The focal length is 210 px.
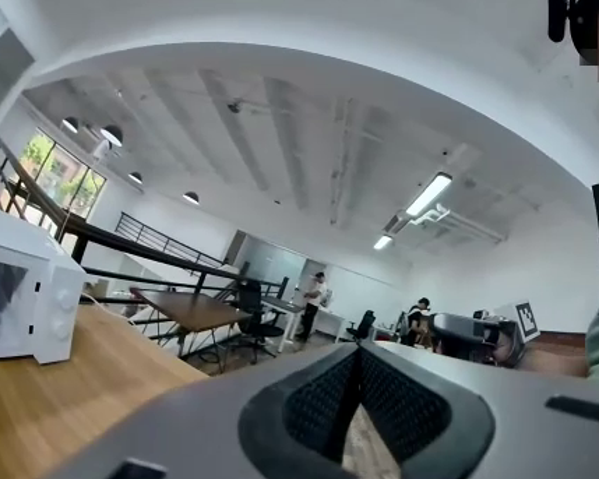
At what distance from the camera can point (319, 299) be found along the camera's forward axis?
4458 millimetres

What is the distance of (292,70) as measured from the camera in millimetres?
934

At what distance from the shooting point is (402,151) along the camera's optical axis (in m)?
2.668

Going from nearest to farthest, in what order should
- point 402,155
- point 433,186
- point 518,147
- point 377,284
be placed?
point 518,147
point 433,186
point 402,155
point 377,284

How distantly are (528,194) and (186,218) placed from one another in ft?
25.610

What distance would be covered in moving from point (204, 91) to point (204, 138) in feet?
6.094

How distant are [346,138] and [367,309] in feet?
14.659

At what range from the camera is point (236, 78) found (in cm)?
293.4

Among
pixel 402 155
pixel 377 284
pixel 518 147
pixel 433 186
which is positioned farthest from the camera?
pixel 377 284

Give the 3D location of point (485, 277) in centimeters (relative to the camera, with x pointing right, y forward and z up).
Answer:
(287.3, 247.3, -62.6)

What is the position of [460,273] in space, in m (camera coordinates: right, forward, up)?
(3.023, 3.247, -0.672)

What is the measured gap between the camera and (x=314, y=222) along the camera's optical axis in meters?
6.196

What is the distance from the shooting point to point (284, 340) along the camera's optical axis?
3.385m

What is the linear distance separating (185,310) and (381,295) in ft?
17.084

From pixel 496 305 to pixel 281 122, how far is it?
14.575 ft

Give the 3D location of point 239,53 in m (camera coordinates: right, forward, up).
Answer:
(-0.379, 0.946, 0.987)

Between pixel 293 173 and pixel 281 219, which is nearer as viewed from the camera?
pixel 293 173

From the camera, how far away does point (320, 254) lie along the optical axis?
5925 mm

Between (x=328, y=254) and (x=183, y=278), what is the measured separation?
4417 mm

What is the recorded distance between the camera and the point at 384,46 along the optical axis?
2.648 ft

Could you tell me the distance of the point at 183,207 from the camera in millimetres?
6403

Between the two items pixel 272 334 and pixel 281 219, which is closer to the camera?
pixel 272 334
